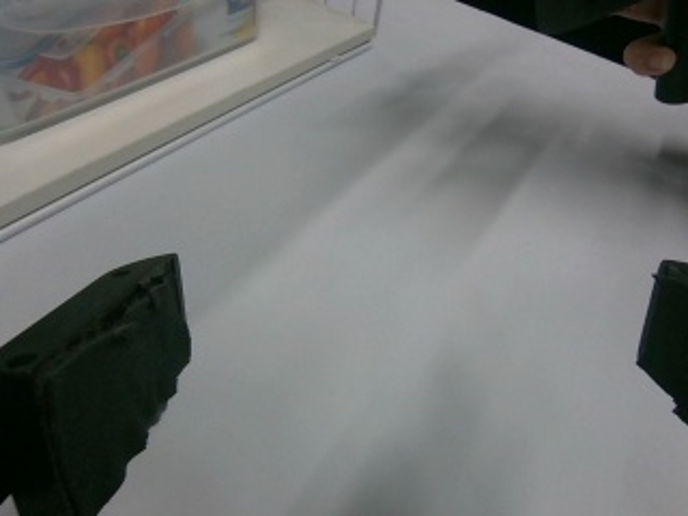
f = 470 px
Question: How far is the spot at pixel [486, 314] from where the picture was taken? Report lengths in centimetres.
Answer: 19.6

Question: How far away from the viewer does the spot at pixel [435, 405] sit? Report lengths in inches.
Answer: 6.5

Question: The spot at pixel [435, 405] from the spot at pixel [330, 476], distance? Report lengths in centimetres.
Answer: 4.5

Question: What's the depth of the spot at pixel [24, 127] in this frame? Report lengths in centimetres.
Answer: 21.0

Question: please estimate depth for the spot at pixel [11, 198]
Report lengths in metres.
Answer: 0.189

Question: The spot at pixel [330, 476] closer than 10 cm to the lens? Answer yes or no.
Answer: No.

